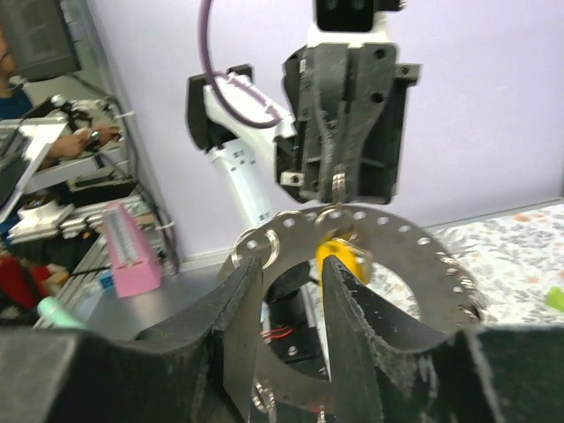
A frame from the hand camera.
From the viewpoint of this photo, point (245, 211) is 23 inches away.
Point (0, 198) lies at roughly 21 inches from the camera.
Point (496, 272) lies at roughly 27 inches from the camera.
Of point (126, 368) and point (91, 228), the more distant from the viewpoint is point (91, 228).
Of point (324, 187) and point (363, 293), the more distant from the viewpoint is point (324, 187).
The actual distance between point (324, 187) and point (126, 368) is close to 6 inches.
